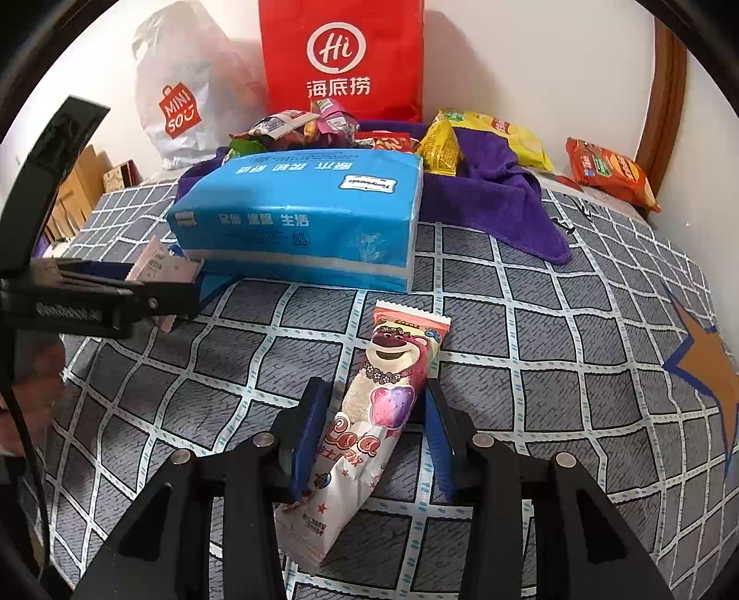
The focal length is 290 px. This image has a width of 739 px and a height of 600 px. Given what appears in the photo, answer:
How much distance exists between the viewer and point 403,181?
0.441ft

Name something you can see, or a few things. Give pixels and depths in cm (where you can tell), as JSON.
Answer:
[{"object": "red bag", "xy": [342, 59]}, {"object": "purple towel", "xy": [499, 193], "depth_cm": 18.1}, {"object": "bear bar", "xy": [370, 416], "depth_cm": 9.5}, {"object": "white bag", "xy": [185, 92]}, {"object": "blue tissue pack", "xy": [300, 221], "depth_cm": 12.8}, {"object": "bed", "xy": [554, 323], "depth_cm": 14.4}]

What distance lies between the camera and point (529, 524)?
0.256ft

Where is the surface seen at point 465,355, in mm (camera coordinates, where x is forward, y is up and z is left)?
(134, -20, -44)

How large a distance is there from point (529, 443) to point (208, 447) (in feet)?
0.460

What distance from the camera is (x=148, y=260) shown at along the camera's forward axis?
15.0 cm

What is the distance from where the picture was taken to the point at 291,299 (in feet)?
0.518

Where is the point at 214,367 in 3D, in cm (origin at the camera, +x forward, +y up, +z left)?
(12.9, -2.8, 8.3)

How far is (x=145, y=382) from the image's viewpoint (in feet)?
0.387

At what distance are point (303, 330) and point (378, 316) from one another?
4.0 centimetres

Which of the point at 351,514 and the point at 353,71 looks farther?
the point at 353,71

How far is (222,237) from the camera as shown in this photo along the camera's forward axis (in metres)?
0.145

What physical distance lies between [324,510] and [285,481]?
22mm

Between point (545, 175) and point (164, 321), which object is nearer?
point (164, 321)

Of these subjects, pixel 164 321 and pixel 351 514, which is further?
pixel 164 321

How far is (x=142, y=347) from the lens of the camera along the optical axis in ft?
0.442

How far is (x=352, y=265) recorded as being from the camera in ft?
0.482
